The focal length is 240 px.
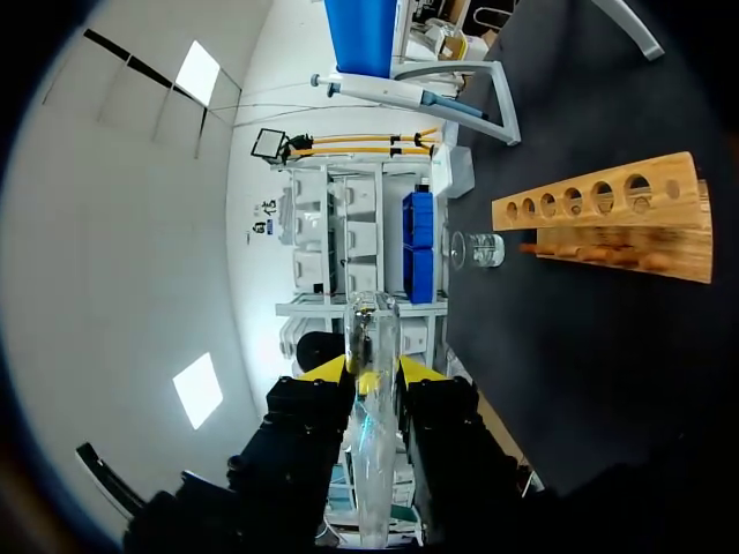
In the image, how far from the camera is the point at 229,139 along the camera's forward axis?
2.152 m

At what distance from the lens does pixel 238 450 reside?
2029mm

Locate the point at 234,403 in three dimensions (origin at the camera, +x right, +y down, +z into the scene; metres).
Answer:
(-1.664, 1.598, 2.237)

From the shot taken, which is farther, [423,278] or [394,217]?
[394,217]

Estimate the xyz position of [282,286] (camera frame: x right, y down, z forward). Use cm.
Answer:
(-96.2, 17.8, 242.3)

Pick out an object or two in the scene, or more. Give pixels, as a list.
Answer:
- tube [372,346]
- rack [612,214]
- small glass beaker [476,248]

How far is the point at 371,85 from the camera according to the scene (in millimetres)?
234

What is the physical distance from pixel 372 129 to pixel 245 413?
367.7cm

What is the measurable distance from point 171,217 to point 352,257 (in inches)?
63.60

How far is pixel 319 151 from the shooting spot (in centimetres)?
160.1

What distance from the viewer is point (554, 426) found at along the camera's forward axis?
19.8cm

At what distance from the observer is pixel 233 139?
2.208 m

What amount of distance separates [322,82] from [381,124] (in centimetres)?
233.1

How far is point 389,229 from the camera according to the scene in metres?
2.359

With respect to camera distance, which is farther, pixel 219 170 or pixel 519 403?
pixel 219 170

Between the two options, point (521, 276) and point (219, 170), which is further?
point (219, 170)

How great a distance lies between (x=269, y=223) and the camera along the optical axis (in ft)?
7.673

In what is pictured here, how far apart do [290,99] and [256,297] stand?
2.284 metres
